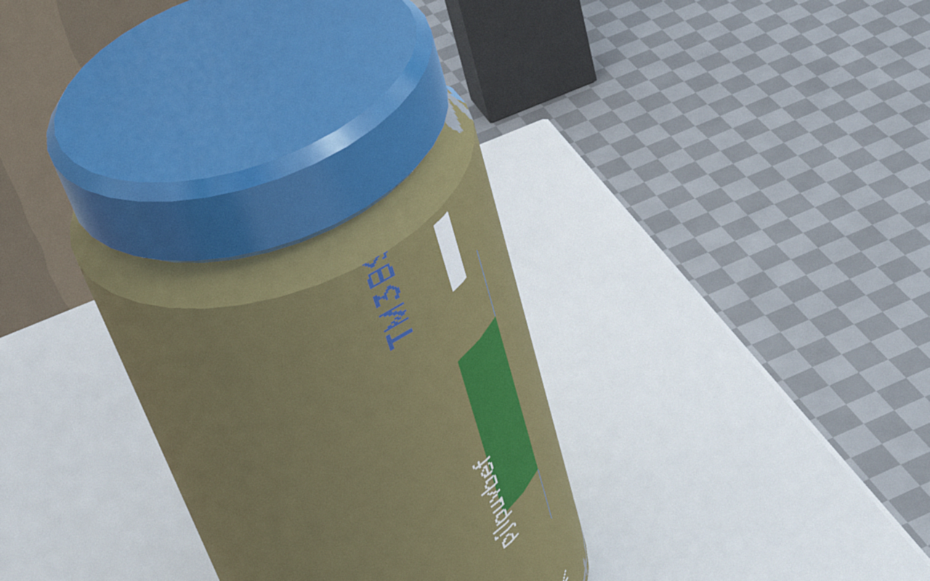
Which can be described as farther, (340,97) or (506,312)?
(506,312)

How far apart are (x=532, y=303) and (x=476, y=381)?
0.134m

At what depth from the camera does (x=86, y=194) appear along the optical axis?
10.80 inches

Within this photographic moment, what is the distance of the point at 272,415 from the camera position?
0.287m

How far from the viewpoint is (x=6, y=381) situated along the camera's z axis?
0.455 metres

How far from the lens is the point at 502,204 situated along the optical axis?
1.532 ft

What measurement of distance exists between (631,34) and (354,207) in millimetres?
2092

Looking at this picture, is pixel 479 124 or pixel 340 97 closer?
pixel 340 97

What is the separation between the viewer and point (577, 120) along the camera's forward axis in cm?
219.9

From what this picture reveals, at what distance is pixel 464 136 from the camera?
0.293m

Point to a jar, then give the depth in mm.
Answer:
[315, 295], 273 mm

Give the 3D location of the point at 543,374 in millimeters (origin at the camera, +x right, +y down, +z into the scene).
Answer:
(18, 19, 411)

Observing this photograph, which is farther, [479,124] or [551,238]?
[479,124]

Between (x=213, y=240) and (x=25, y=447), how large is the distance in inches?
7.17

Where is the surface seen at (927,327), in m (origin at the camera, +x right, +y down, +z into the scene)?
(0.447, 0.036, 1.771)

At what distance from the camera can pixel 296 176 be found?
26.5cm

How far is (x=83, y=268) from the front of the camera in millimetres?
290
